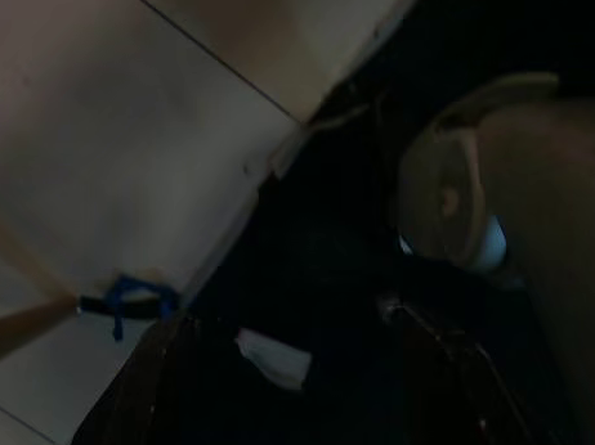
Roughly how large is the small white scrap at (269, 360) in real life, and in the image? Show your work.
Real size: about 7.6 cm
Opposite edges: (240, 349), (305, 374)
Size in pixels = sqrt((305 - 240)^2 + (374 - 349)^2) = 70 px
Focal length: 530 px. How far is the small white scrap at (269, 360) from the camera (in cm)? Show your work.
Depth = focal length * real size / size in pixels = 530 * 7.6 / 70 = 57.5 cm
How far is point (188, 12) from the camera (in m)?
0.510
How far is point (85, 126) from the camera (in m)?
0.539
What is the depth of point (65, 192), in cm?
55.2
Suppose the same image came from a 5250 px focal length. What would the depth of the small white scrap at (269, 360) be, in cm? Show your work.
Depth = focal length * real size / size in pixels = 5250 * 7.6 / 70 = 570.0 cm
